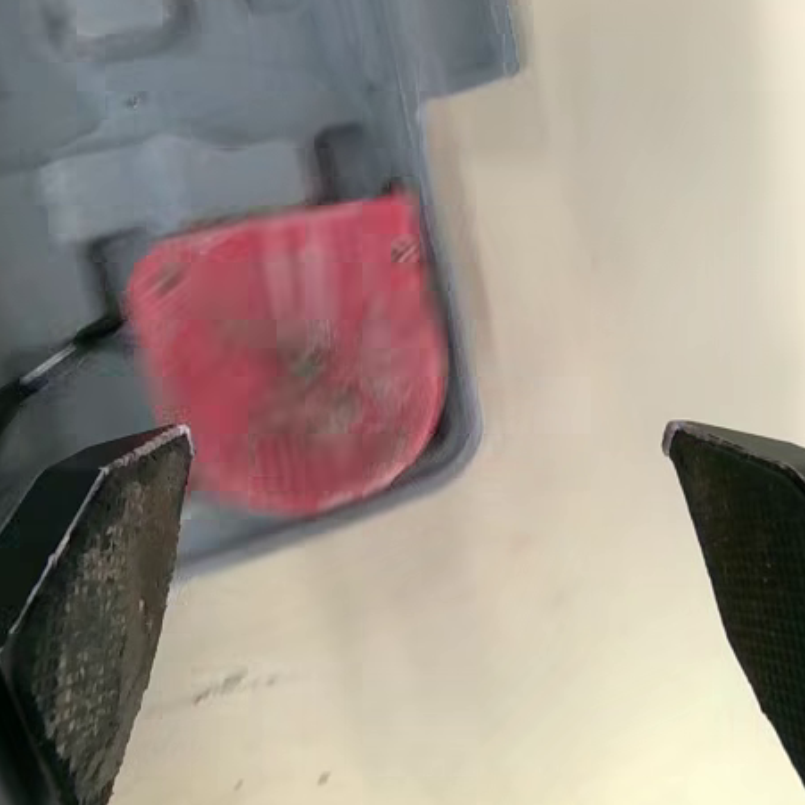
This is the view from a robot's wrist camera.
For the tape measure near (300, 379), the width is 2.4 in.
